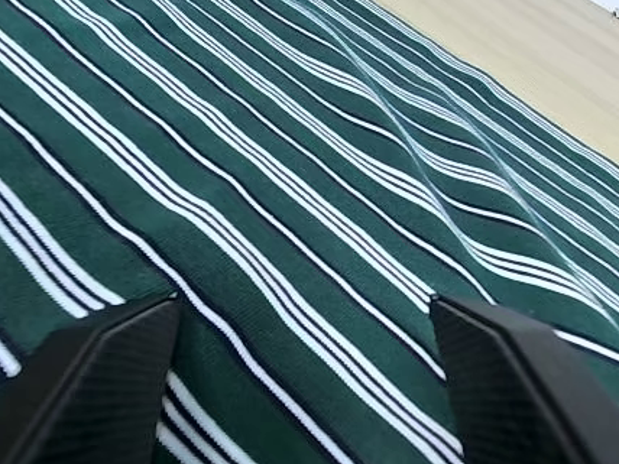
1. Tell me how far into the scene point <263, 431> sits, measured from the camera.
95 mm.
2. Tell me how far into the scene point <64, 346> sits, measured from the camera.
70 mm.
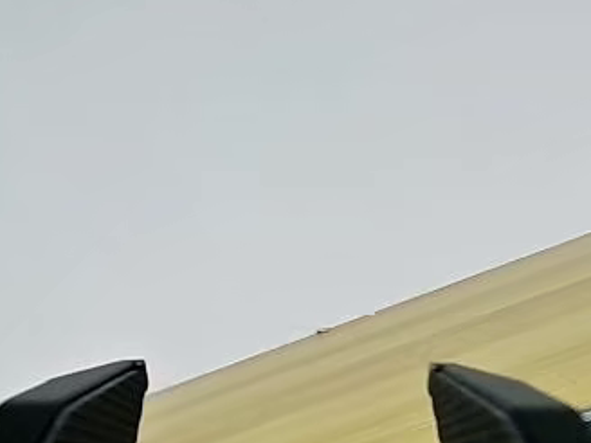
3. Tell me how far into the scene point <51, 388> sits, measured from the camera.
74 mm.
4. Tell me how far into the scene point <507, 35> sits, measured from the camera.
726 mm.
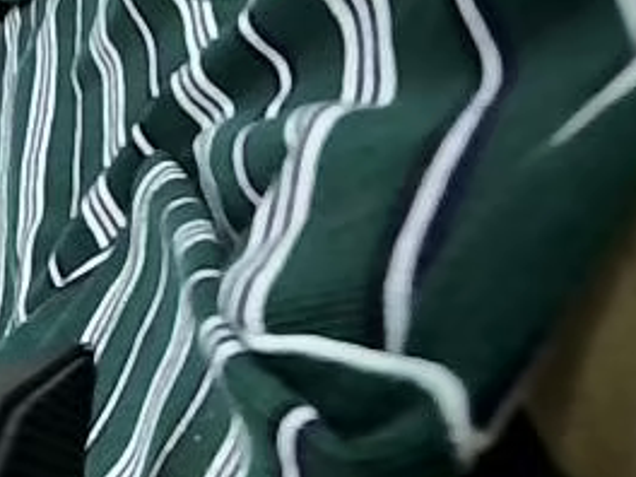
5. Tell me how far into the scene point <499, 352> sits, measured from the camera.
72 mm.
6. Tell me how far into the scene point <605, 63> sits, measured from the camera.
82 mm.
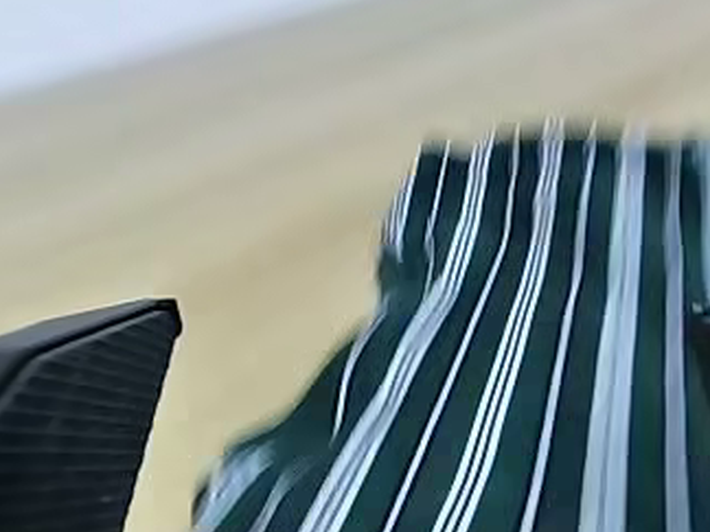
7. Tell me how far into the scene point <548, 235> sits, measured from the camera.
292 mm.
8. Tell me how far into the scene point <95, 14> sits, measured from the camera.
595 mm.
